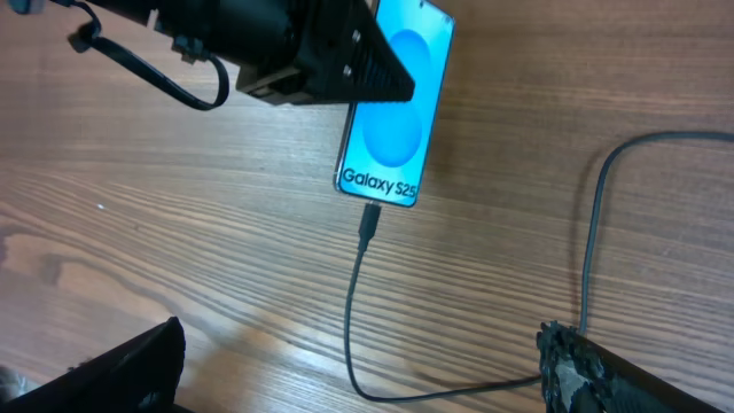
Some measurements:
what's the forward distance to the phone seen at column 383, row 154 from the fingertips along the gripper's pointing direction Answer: 6.4 inches ahead.
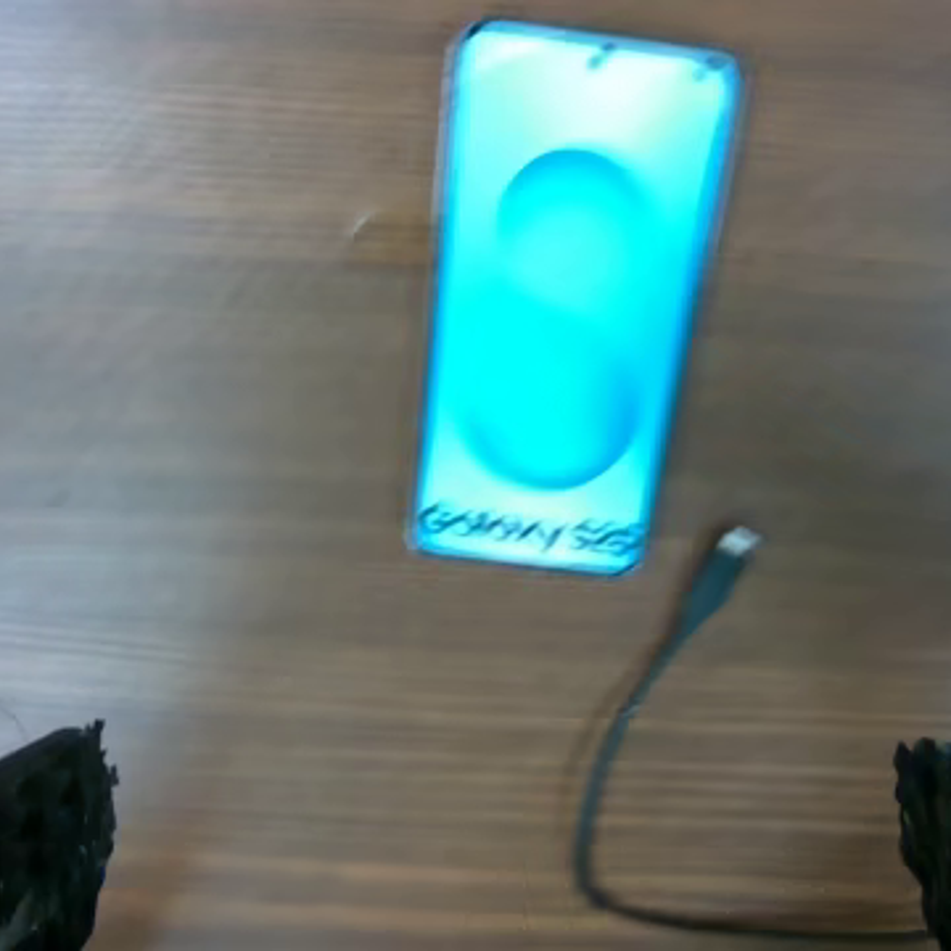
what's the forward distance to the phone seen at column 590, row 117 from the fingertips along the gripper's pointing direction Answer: 6.3 inches ahead.
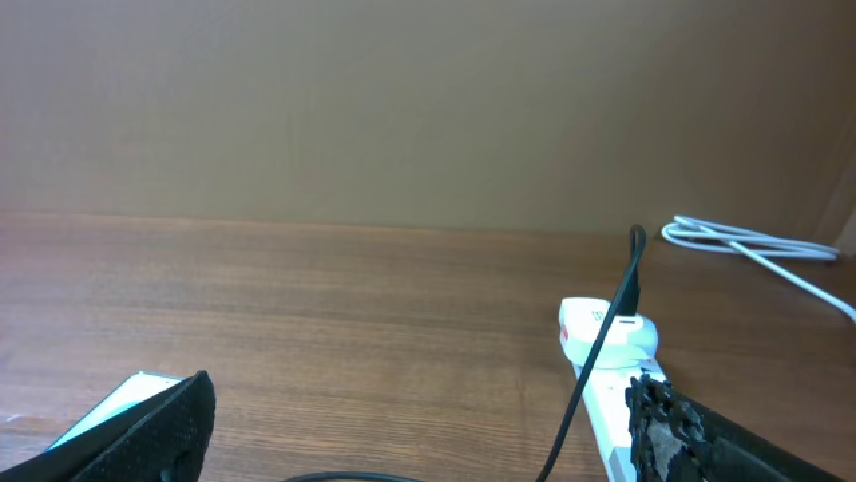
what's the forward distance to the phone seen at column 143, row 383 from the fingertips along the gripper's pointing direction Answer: 7.5 inches ahead.
